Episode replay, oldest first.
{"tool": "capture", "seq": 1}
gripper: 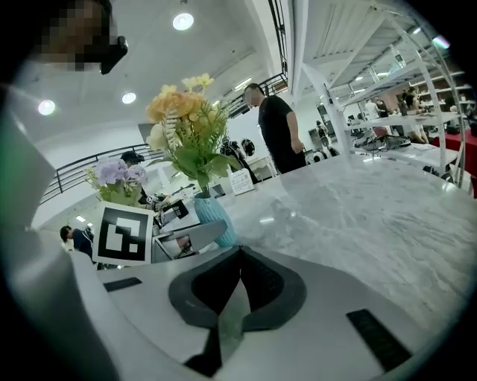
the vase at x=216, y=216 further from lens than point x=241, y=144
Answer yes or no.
no

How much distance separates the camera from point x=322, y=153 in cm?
221 cm from the camera.

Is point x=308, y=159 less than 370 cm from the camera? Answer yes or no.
yes

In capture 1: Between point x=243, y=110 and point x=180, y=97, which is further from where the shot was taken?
Point x=243, y=110, it's more distant.

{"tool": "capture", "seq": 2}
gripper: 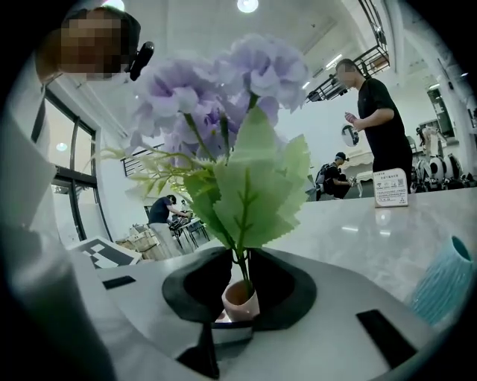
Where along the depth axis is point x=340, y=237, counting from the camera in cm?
About 24 cm from the camera.

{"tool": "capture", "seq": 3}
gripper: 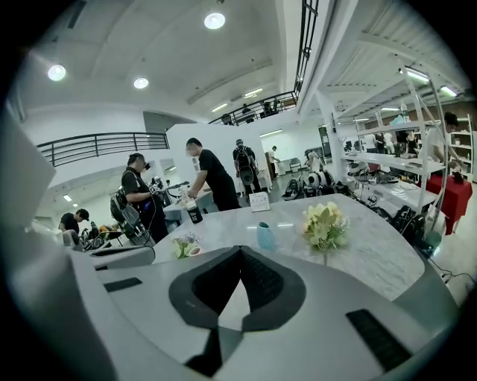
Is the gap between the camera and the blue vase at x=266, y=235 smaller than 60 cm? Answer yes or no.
yes

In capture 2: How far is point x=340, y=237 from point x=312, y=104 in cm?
Somewhere around 402 cm.

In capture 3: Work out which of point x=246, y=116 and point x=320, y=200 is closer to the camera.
Point x=320, y=200 is closer.

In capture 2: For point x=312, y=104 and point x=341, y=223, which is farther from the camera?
Point x=312, y=104 is the more distant one.

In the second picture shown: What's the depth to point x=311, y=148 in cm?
299 cm.

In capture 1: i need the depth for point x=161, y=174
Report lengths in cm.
Close to 414 cm.

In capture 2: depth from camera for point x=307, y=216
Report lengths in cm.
45 cm or so.

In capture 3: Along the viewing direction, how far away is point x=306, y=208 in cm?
It's roughly 56 cm from the lens.

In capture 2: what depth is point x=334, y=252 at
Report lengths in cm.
Roughly 20 cm.

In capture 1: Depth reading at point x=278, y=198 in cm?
Its depth is about 34 cm.

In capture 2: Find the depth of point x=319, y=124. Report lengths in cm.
That's 256 cm.

